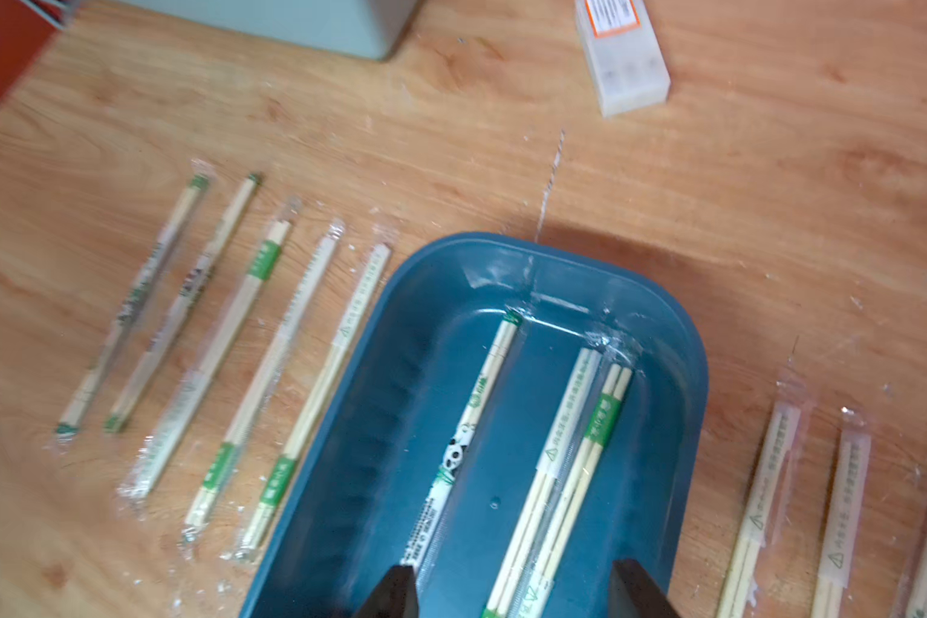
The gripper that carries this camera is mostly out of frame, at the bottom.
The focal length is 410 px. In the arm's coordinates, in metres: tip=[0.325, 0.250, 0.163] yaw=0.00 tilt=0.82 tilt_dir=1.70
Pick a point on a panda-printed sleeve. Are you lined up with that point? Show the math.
Panda-printed sleeve: pixel (465, 437)
Where the gripper would land if it went straight down: (547, 541)
Offset right in the image ≈ -0.048 m
Offset up in the image ≈ 0.052 m
Image right, in the arm's axes = (cos(yaw), sin(yaw)) = (cos(0.00), sin(0.00)) = (1.000, 0.000)
Image up, in the arm's axes = (-sin(yaw), cos(yaw)) = (0.000, 1.000)
Move = offset right · image right + offset up · image up = -0.048 · (1.000, 0.000) + 0.052 · (0.000, 1.000) = (-0.048, 0.052) m
Target = tip + move = (0.325, 0.250) + (-0.048, 0.052) = (0.277, 0.302) m
Length of the move = √((-0.048)² + 0.052²) = 0.071 m
Lined up (within 0.02 m)? 0.071 ≥ 0.02, so no
